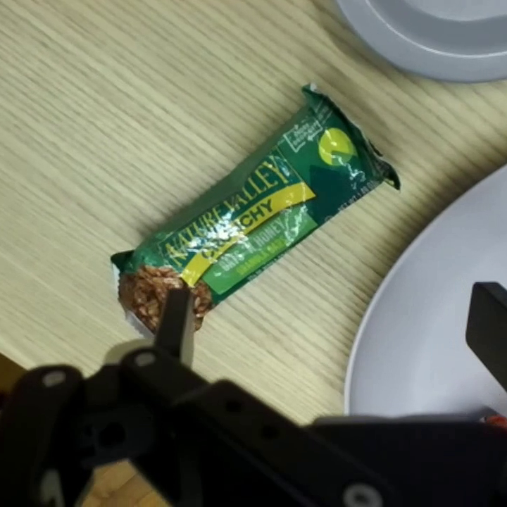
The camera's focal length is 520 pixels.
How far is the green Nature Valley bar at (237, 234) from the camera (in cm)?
22.6
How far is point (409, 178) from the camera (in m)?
0.218
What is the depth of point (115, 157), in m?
0.233
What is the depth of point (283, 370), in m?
0.260
